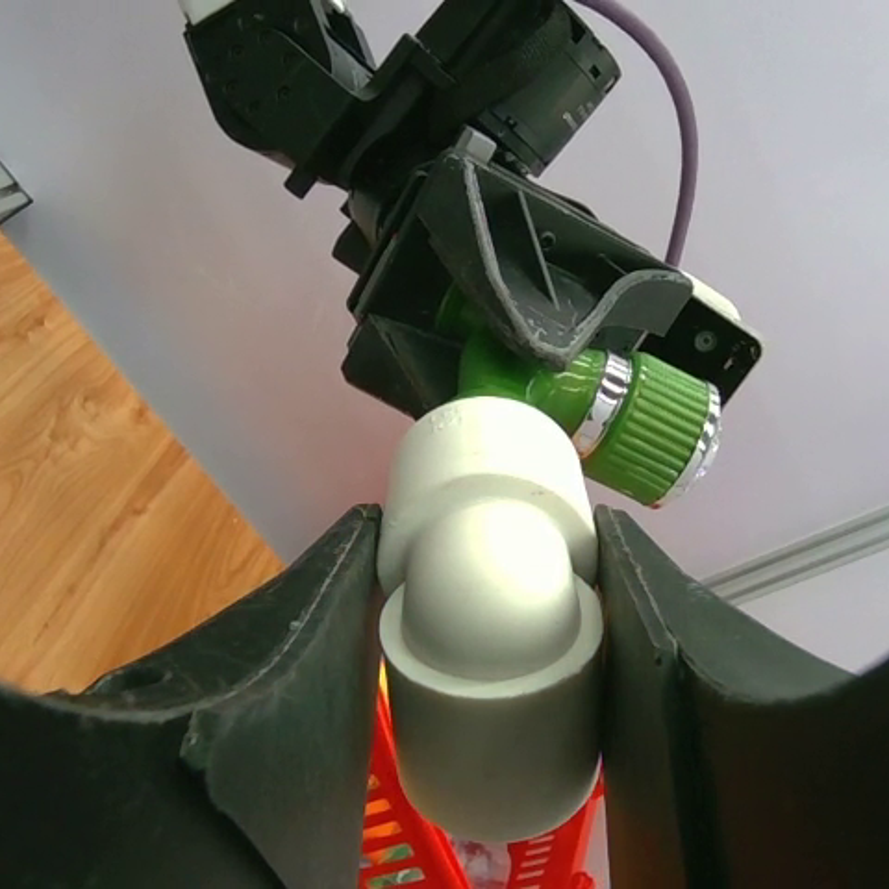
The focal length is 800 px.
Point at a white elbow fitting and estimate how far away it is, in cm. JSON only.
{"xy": [493, 625], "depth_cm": 10.8}
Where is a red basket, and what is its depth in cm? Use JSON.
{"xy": [406, 851], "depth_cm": 48.1}
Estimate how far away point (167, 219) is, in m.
0.744
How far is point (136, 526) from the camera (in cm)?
68.4
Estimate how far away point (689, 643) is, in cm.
8.5
